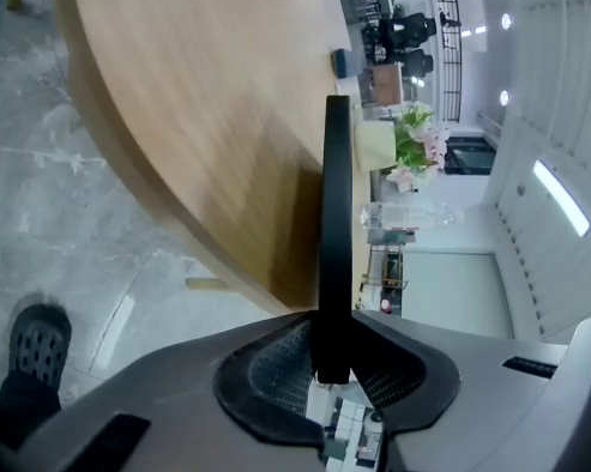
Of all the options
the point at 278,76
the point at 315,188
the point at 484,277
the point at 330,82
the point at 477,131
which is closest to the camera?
the point at 278,76

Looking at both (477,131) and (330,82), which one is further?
(477,131)

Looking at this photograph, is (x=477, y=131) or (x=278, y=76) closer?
(x=278, y=76)

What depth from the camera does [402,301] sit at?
2526 millimetres

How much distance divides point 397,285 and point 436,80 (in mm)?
5254

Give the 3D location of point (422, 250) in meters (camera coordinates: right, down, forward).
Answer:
(2.270, 0.309, 2.783)

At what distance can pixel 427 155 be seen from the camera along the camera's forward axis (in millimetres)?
256

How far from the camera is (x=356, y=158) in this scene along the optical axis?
0.306 metres

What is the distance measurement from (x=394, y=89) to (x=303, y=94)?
275.1 cm

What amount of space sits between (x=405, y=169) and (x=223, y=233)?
0.332 m

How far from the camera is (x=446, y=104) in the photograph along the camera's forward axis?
124.33 inches

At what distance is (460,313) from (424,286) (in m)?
0.717

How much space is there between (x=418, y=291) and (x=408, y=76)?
3644 mm

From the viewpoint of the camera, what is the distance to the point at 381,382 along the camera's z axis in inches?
2.76

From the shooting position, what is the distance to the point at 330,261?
94 mm

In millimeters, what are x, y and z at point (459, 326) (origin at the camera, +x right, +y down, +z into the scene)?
(2340, 1422, 1883)

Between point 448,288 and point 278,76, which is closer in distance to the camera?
point 278,76

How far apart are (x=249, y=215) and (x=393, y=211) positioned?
1.093 feet

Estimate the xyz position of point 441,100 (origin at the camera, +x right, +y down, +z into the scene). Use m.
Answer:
(3.825, -3.717, 3.132)

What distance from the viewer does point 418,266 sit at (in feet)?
8.789

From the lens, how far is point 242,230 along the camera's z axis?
0.083 metres

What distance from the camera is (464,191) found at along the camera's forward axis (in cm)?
288.4

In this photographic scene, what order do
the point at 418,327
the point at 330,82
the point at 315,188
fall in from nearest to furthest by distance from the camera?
the point at 418,327
the point at 315,188
the point at 330,82
